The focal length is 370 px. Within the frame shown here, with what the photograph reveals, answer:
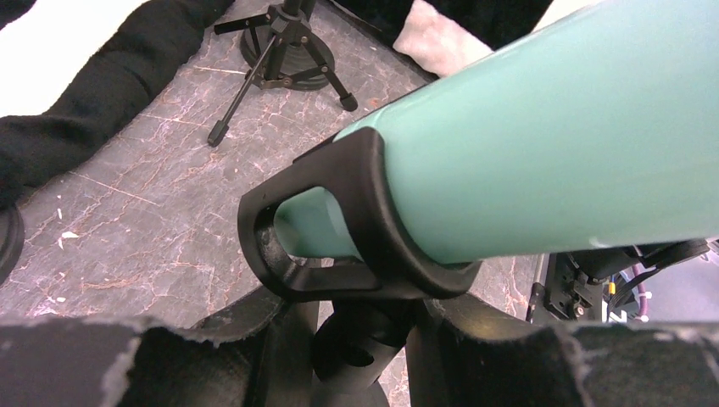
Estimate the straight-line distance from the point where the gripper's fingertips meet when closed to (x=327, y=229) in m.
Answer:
0.067

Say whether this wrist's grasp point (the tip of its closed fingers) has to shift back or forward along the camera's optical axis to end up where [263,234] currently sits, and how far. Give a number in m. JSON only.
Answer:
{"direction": "back", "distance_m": 0.056}

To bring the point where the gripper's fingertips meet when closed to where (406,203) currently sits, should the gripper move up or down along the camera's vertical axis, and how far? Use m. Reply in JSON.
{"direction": "up", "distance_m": 0.019}

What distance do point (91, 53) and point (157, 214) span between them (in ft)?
0.438

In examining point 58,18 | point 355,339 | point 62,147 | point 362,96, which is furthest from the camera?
point 362,96

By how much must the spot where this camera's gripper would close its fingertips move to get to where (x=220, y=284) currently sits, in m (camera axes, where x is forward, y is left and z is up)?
(0.105, 0.099, -0.037)

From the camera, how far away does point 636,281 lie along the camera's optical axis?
15.81 inches

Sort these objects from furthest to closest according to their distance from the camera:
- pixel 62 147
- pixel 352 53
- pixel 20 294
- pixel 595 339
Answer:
1. pixel 352 53
2. pixel 62 147
3. pixel 20 294
4. pixel 595 339

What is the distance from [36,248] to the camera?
219mm

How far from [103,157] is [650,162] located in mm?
320

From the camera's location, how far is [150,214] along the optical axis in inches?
10.21

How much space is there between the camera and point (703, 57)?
0.041 m

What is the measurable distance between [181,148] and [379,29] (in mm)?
345

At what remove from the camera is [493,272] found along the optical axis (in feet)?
1.238

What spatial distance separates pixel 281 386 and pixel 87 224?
9.23 inches

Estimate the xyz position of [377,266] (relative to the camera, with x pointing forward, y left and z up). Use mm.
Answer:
(73, -2, -12)

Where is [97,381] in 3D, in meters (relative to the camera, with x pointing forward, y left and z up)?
(0.031, 0.023, -0.015)

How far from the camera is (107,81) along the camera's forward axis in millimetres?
270

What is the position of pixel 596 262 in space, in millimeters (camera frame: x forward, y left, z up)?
(404, -257, -64)

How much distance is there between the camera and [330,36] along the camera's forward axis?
0.496m

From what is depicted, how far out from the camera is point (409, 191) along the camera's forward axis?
2.58 inches

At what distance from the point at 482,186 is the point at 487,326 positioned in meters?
0.028

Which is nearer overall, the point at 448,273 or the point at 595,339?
the point at 595,339

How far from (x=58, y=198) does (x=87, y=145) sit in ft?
0.129

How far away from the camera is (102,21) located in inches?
11.34

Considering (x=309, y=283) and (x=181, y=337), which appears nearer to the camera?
(x=181, y=337)

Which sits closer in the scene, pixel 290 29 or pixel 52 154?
pixel 52 154
